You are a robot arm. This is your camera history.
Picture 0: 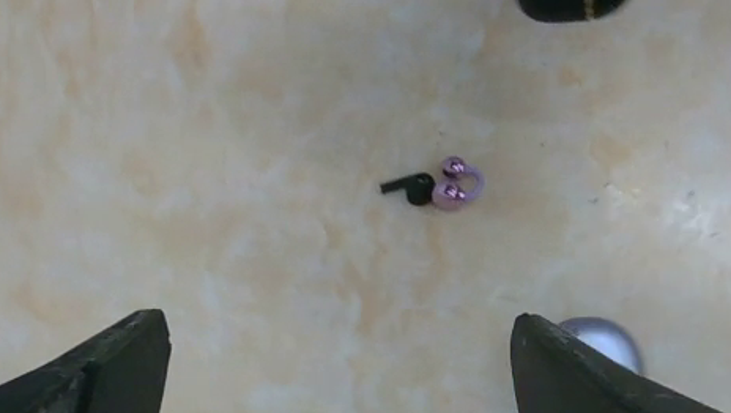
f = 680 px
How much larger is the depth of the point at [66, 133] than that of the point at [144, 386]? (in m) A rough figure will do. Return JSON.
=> {"estimate_m": 0.34}
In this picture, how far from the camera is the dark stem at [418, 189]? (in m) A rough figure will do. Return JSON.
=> {"estimate_m": 0.37}
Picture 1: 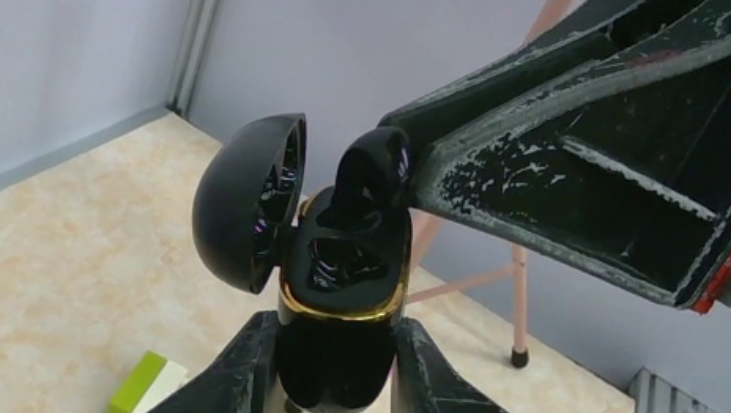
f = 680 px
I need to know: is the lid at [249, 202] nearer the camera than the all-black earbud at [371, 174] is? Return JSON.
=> {"estimate": true}
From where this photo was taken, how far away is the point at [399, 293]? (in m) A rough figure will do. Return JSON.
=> {"estimate_m": 0.12}
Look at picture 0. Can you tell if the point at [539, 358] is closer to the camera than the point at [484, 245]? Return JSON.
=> {"estimate": true}
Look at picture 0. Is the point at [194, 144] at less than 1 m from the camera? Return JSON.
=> {"estimate": true}
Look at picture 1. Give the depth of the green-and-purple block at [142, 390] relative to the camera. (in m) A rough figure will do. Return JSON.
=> {"estimate_m": 0.53}
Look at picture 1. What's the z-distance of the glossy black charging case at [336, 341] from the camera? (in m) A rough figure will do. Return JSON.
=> {"estimate_m": 0.11}
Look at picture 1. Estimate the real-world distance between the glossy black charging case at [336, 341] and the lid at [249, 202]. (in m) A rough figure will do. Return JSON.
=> {"estimate_m": 0.03}
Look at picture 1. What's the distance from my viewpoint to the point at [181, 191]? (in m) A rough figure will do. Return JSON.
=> {"estimate_m": 0.80}
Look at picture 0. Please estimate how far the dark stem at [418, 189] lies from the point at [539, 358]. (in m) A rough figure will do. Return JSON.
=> {"estimate_m": 0.25}
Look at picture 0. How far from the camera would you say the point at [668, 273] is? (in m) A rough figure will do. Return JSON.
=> {"estimate_m": 0.33}
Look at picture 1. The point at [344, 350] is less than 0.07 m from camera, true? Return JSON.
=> {"estimate": false}
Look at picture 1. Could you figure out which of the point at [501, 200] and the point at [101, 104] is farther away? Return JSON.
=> {"estimate": "point at [101, 104]"}
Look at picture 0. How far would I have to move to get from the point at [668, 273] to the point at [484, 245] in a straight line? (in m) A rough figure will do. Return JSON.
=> {"estimate_m": 0.09}
